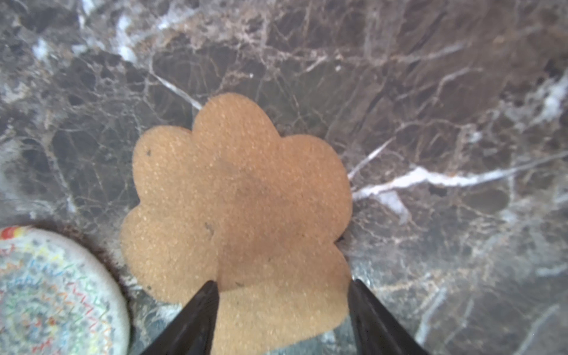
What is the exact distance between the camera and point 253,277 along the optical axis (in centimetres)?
10.1

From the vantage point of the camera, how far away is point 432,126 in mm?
93

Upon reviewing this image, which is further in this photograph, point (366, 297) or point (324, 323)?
point (324, 323)

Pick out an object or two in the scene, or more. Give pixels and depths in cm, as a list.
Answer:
- tan flower coaster [237,197]: 9.6 cm

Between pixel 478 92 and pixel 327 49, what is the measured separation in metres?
0.07

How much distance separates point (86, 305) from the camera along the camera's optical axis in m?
0.11

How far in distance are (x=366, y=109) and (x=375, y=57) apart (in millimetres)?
22

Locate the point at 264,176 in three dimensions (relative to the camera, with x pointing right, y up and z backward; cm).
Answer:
(-0.8, 0.0, -9.5)

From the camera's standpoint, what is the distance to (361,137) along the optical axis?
95 millimetres

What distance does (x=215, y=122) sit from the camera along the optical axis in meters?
0.09

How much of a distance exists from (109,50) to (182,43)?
0.04 metres

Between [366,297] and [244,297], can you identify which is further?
[244,297]

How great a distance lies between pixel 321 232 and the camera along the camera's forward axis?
98 millimetres

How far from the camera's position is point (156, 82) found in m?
0.10

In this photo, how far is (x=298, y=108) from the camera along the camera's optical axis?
95 millimetres

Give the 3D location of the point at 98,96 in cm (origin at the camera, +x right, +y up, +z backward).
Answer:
(-9.1, 3.8, -9.9)

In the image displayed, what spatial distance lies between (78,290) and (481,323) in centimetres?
21.3
